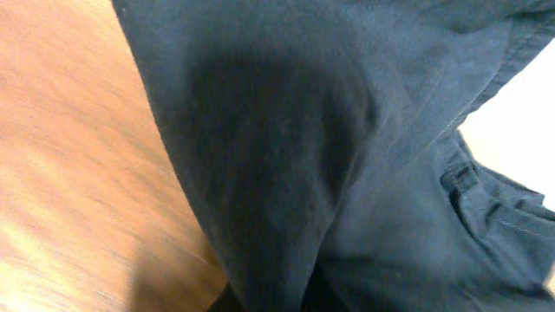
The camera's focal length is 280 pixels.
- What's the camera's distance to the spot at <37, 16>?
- 14.2 cm
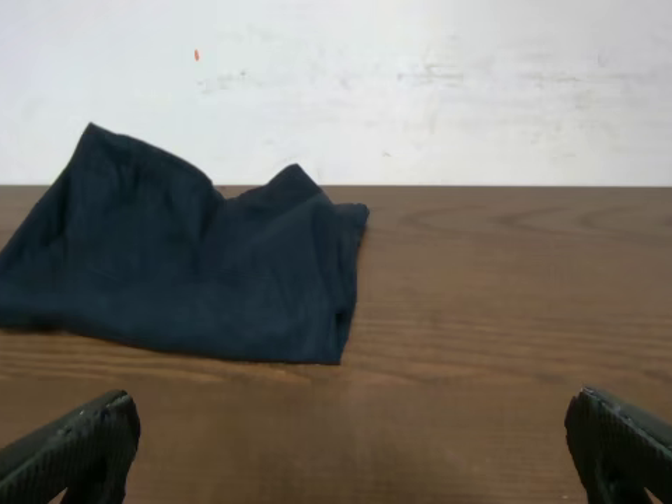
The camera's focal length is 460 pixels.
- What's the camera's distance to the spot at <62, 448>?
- 7.2 cm
